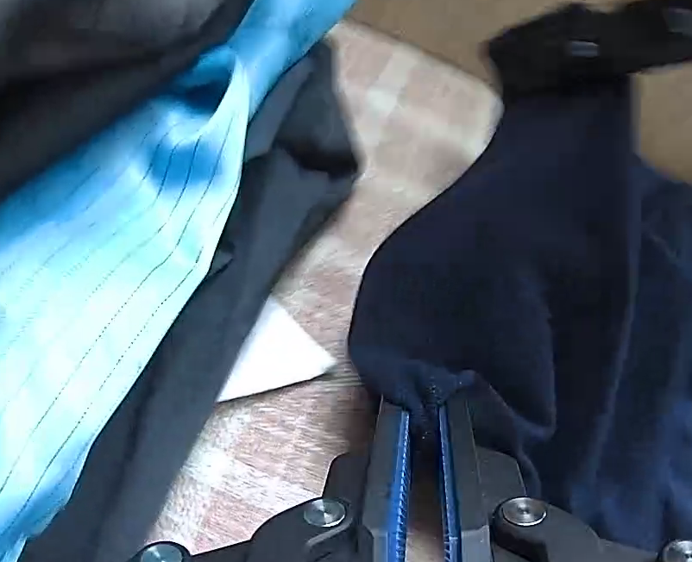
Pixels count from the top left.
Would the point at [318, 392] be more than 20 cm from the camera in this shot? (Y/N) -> N
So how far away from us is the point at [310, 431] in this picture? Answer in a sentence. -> The distance between the lens and the point at [310, 431] is 14.8 cm.
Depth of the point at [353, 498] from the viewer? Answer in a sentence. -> From where the picture was taken, the point at [353, 498] is about 8.1 cm away.
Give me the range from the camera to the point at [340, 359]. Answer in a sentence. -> The point at [340, 359] lies at roughly 16.1 cm from the camera.
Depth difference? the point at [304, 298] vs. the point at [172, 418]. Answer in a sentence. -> The depth gap between the point at [172, 418] and the farther point at [304, 298] is 3.4 cm.
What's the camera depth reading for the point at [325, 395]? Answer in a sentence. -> The point at [325, 395] sits 15.4 cm from the camera.
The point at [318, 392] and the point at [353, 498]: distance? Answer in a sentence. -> Measured point to point, the point at [318, 392] and the point at [353, 498] are 7.3 cm apart.
